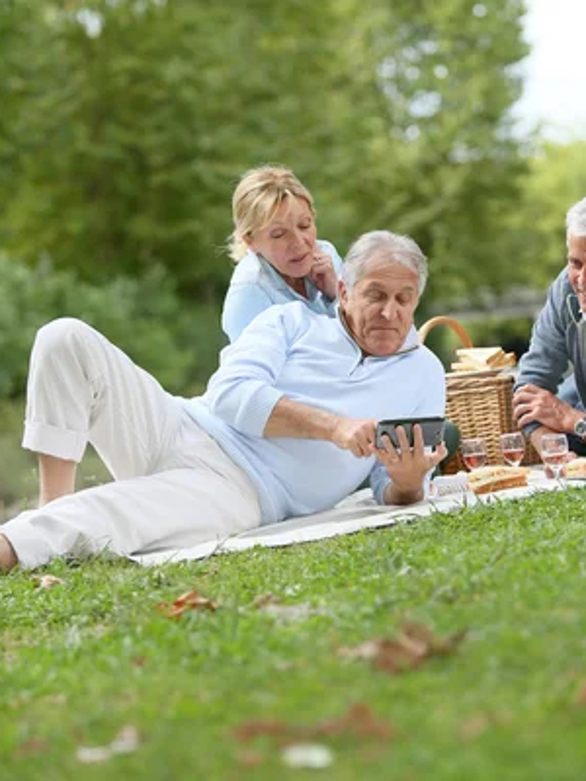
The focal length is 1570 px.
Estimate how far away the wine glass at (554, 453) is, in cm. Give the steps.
Edges: (554, 433), (554, 480)
Actual span ~ 21.6 cm
Apparent span = 480 - 433 = 47 px
Distance from the camera = focal length * actual span / apparent span = 1570 * 21.6 / 47 = 721.5 cm
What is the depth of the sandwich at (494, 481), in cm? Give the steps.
Edges: (468, 484), (528, 472)
Actual span ~ 28.7 cm
Apparent span = sqrt((528 - 468)**2 + (484 - 472)**2) = 61 px
Distance from the camera = focal length * actual span / apparent span = 1570 * 28.7 / 61 = 738.7 cm
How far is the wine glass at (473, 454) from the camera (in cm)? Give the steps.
Edges: (473, 437), (473, 470)
Actual span ~ 15.2 cm
Apparent span = 470 - 437 = 33 px
Distance from the camera = focal length * actual span / apparent span = 1570 * 15.2 / 33 = 723.2 cm
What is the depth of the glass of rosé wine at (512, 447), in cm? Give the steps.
Edges: (513, 431), (513, 467)
Actual span ~ 16.6 cm
Apparent span = 467 - 431 = 36 px
Distance from the camera = focal length * actual span / apparent span = 1570 * 16.6 / 36 = 723.9 cm
